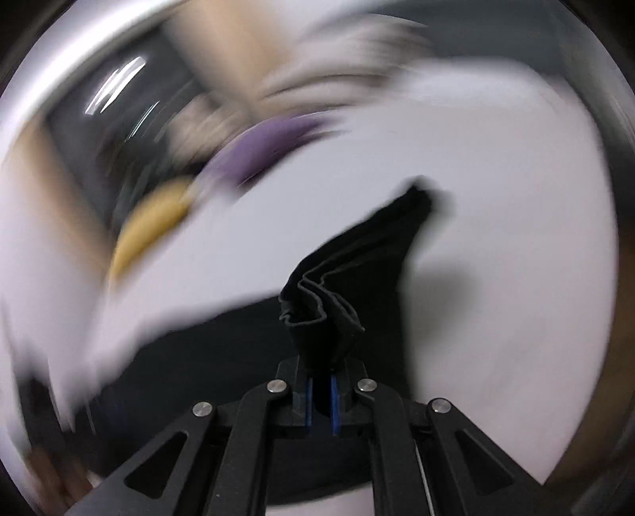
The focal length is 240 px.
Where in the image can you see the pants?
(349, 286)

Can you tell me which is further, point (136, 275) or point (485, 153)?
point (136, 275)

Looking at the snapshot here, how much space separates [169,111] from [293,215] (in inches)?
102.77

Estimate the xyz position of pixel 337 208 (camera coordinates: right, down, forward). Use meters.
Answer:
(0.028, -0.095, 0.345)

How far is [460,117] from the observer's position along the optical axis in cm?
42.6

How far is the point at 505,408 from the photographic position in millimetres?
110

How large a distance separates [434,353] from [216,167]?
69.1 cm

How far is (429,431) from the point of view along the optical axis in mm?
61

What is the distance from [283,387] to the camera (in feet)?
0.26

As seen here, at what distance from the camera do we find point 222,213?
1.812ft

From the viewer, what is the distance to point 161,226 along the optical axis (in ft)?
1.91

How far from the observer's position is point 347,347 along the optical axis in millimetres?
95

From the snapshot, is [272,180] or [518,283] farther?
[272,180]

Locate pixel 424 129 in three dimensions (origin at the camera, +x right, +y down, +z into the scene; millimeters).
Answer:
(237, -321, 436)

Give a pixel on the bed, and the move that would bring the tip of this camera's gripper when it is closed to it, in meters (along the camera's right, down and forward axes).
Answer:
(496, 278), offset (0.157, -0.032, 0.045)

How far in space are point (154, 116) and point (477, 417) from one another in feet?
9.80

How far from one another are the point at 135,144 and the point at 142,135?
0.12 m

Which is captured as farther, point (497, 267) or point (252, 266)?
point (252, 266)

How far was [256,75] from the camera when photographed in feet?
5.26
